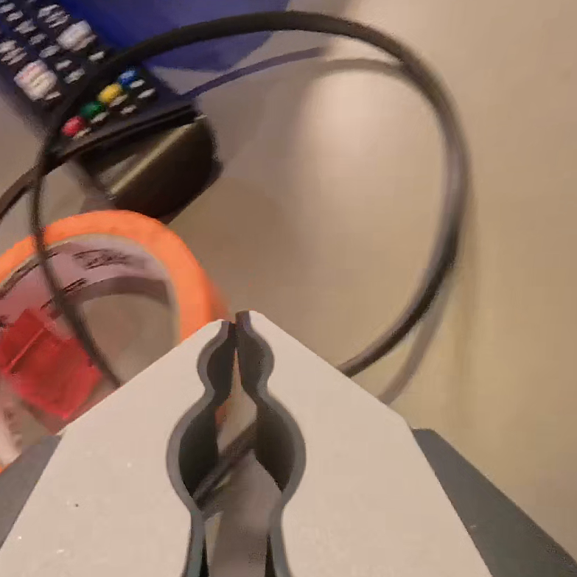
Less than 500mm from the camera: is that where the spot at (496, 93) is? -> Yes.
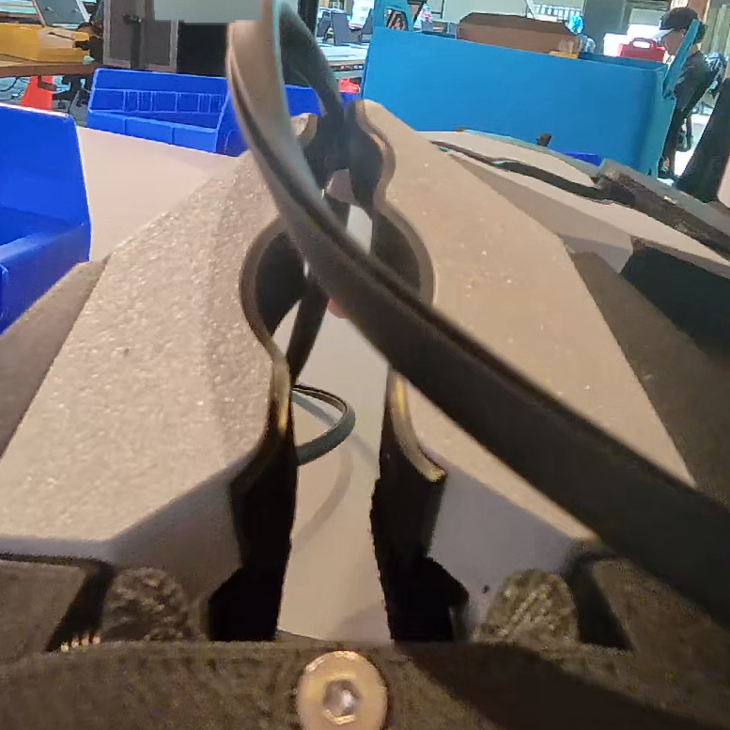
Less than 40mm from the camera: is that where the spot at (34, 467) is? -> No.
